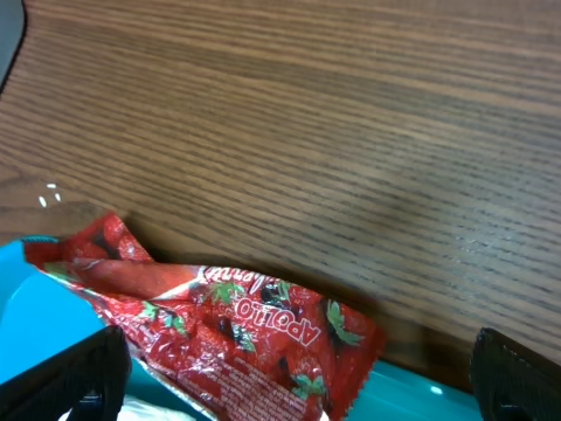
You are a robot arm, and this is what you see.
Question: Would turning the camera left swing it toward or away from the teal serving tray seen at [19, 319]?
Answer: toward

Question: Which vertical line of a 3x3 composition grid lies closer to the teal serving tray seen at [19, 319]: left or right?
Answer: left

